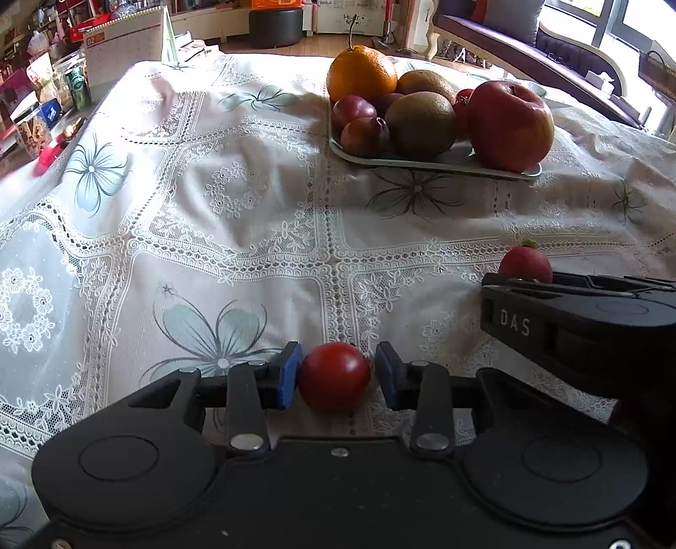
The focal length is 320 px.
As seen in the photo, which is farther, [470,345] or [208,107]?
[208,107]

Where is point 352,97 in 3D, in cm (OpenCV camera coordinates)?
(1.0, -14.7, 23.3)

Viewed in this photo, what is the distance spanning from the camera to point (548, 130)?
18.5 cm

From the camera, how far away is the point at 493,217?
8.67 inches

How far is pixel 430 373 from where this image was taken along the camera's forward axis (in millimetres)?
94

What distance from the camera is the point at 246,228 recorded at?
20.5cm

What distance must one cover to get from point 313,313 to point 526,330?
111 millimetres

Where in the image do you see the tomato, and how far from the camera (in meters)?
(335, 376), 0.127 meters

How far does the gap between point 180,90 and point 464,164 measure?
0.28 metres

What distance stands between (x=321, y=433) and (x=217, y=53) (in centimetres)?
112.2

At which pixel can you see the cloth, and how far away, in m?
[237,220], 0.206 m

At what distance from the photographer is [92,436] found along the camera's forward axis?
4.9 centimetres

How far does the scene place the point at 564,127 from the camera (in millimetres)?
345

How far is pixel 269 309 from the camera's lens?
17.3 cm

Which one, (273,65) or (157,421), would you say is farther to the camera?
(273,65)

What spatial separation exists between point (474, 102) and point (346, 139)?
109mm

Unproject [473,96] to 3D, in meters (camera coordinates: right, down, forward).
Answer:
(0.106, -0.143, 0.208)

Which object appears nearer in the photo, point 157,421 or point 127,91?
point 157,421

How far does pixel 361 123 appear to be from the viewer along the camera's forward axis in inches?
8.02
